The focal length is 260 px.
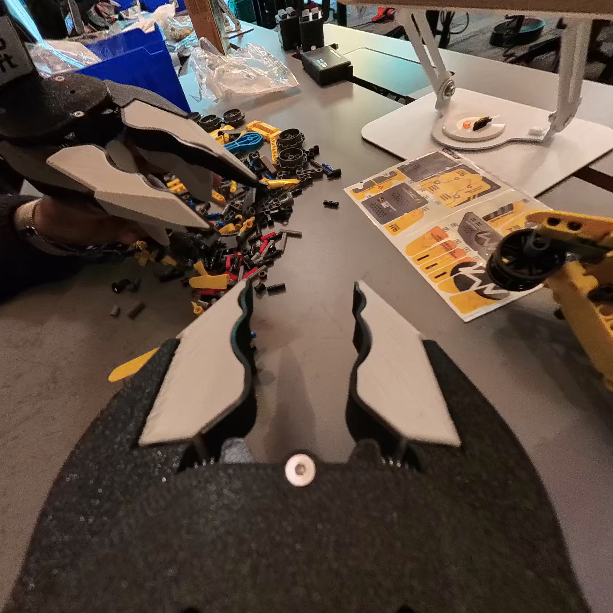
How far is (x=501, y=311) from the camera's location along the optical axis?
181 mm

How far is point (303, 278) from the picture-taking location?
228 millimetres

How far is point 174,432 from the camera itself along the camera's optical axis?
2.46 inches

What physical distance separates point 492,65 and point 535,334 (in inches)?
18.09

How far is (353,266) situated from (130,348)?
202 mm

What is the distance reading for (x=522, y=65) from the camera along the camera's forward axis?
5.862 ft

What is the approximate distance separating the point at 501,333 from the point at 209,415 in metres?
0.189

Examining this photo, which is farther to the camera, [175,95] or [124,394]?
[175,95]

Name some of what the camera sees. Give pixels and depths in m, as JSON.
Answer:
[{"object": "black box", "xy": [326, 64], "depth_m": 0.448}, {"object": "plastic bag", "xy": [242, 69], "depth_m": 0.458}, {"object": "partly built yellow model", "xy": [577, 275], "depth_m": 0.130}, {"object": "sticker sheet", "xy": [441, 229], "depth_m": 0.229}]

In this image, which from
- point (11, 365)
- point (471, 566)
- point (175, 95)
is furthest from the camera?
point (175, 95)

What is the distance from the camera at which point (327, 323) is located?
0.199 m

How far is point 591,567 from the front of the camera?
0.111 meters

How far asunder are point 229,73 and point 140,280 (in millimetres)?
417

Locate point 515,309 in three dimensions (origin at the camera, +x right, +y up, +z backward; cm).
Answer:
(14.6, -0.2, -18.0)

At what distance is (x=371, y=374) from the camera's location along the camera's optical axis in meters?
0.078

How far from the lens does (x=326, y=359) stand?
184mm

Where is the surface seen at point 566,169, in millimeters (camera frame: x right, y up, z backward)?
(243, 128, -240)

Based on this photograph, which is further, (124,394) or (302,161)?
(302,161)
